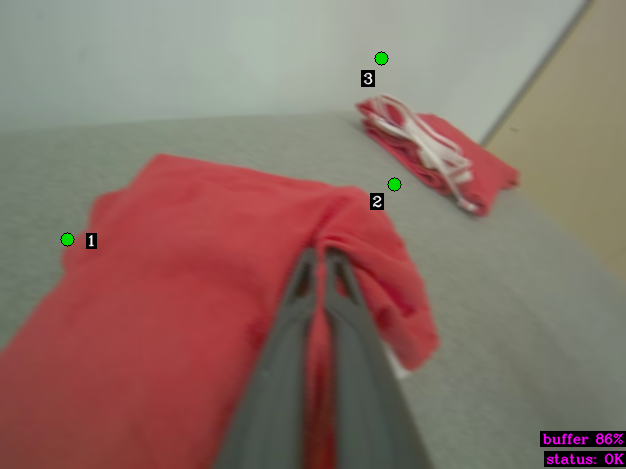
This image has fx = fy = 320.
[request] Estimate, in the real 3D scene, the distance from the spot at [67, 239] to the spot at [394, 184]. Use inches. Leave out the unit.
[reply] 10.8
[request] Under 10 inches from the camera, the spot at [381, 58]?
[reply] No
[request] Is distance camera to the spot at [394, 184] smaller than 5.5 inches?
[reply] No
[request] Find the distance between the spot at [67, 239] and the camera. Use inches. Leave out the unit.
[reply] 6.7
